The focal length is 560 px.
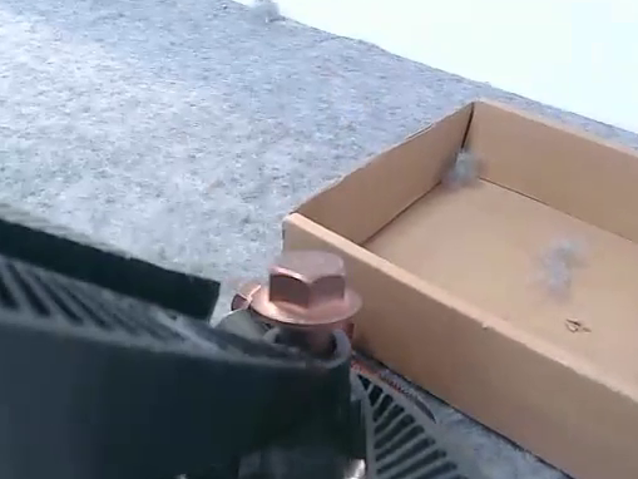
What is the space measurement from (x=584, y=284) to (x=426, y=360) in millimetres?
101

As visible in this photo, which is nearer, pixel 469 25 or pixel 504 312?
pixel 504 312

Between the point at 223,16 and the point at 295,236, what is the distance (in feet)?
1.143

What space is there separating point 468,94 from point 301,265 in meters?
0.331

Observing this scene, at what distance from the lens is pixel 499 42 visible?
0.398 metres

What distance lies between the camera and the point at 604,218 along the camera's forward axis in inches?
10.59

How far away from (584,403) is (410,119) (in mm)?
241

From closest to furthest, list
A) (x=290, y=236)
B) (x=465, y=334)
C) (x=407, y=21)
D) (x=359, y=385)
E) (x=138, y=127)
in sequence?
1. (x=359, y=385)
2. (x=465, y=334)
3. (x=290, y=236)
4. (x=138, y=127)
5. (x=407, y=21)

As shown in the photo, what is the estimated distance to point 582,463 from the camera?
15.9cm

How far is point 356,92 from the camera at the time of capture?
0.384 metres

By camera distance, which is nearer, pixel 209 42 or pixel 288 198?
pixel 288 198

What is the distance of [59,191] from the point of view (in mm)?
264

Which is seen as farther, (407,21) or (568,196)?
(407,21)

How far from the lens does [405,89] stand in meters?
0.394

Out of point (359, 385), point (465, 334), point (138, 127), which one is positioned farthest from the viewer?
point (138, 127)

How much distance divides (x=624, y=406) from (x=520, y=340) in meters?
0.030

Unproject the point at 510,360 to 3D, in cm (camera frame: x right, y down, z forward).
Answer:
(5.5, 3.5, 15.8)

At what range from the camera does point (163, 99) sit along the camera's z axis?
0.348 metres

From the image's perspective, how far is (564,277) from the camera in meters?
0.242

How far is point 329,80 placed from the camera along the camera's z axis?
0.394 meters

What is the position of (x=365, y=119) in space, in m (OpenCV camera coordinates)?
(0.029, -0.074, 0.351)

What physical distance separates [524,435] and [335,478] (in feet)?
0.275

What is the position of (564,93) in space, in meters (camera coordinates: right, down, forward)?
(0.169, -0.100, 0.387)
